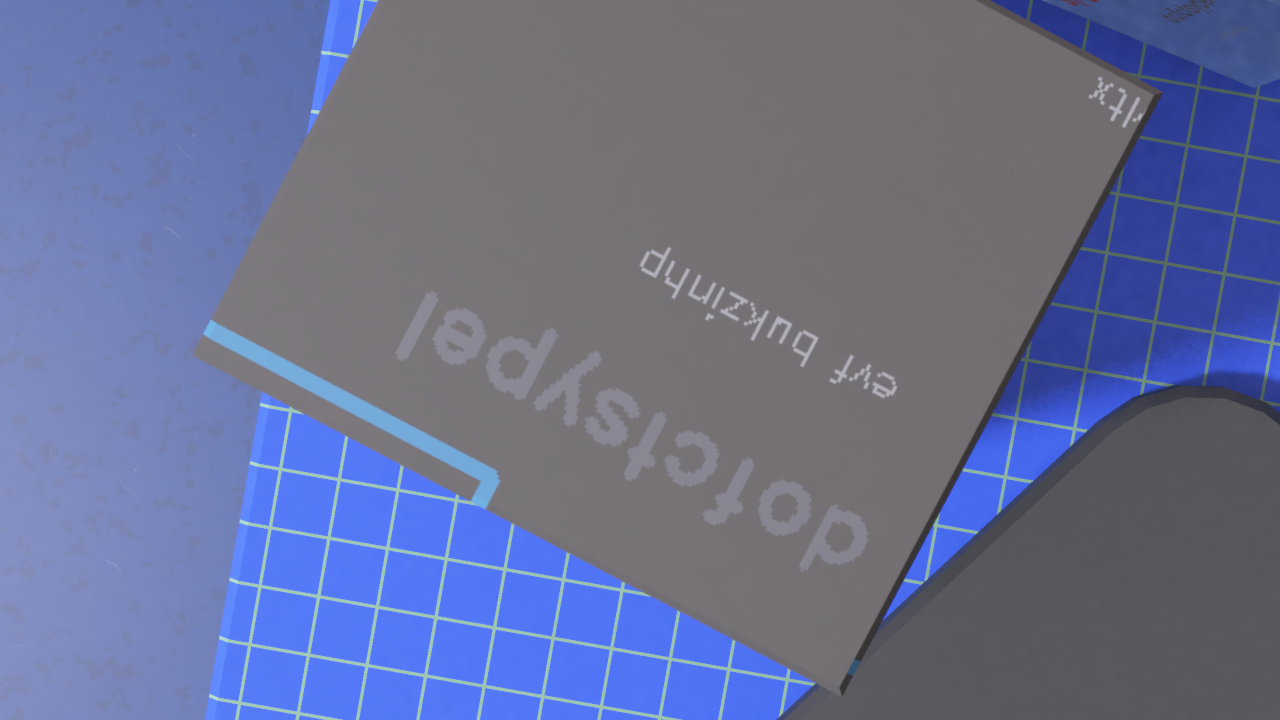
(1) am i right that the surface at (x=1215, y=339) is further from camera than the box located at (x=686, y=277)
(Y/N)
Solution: Y
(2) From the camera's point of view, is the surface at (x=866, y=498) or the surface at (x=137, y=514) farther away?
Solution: The surface at (x=137, y=514)
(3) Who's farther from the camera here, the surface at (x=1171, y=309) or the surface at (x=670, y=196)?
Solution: The surface at (x=1171, y=309)
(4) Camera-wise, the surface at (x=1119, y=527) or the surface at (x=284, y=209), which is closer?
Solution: The surface at (x=284, y=209)
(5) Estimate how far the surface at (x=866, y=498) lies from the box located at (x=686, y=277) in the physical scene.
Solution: 0.028 m
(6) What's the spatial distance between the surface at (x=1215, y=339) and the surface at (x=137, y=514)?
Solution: 1.011 m
